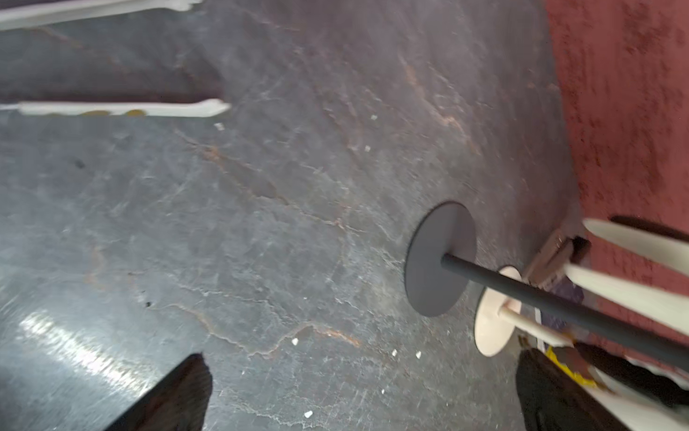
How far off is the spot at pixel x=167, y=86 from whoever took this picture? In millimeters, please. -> 205 millimeters.
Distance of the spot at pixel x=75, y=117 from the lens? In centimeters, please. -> 18.4 centimeters.
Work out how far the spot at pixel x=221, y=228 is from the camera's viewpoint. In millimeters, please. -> 245 millimeters.
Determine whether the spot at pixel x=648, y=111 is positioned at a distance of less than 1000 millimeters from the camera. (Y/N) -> Y.
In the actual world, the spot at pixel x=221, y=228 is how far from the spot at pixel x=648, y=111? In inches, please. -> 24.6 inches.
